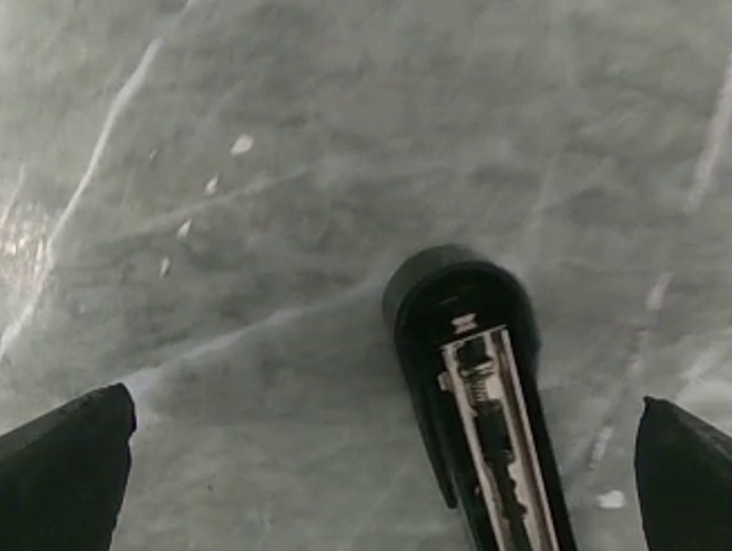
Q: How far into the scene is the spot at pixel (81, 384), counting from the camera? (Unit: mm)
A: 188 millimeters
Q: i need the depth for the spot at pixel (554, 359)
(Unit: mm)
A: 204 millimeters
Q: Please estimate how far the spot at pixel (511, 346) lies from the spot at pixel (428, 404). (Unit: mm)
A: 21 millimeters
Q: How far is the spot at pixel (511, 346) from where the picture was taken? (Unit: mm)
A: 179 millimeters
